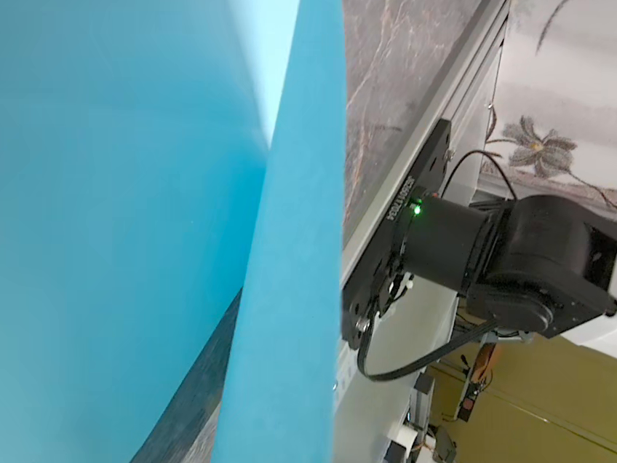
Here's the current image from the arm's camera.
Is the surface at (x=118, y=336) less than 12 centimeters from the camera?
Nope.

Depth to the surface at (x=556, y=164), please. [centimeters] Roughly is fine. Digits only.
68

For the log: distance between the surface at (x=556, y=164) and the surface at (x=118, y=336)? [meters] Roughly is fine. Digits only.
0.67

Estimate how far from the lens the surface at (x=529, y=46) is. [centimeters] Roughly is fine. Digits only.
58

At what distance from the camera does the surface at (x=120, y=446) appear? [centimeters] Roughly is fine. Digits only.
18

